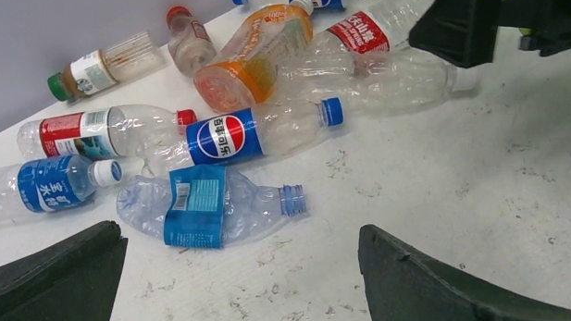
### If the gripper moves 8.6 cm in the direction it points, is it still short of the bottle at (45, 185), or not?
yes

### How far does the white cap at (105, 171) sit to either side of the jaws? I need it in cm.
Estimate: 17.1 cm to the left.

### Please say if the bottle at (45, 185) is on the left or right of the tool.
For the bottle at (45, 185), it's left.

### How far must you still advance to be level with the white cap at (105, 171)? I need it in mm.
About 228 mm along the axis.

